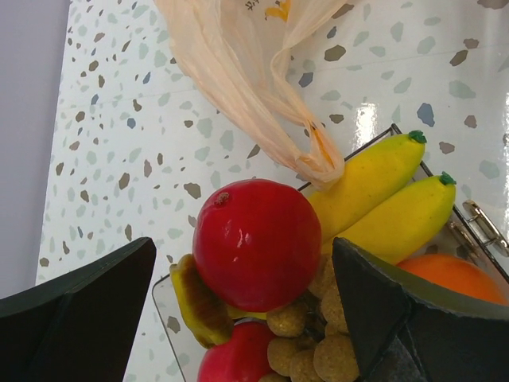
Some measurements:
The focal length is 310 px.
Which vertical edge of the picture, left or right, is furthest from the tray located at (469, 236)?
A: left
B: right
A

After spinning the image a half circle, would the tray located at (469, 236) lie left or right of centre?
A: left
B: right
A

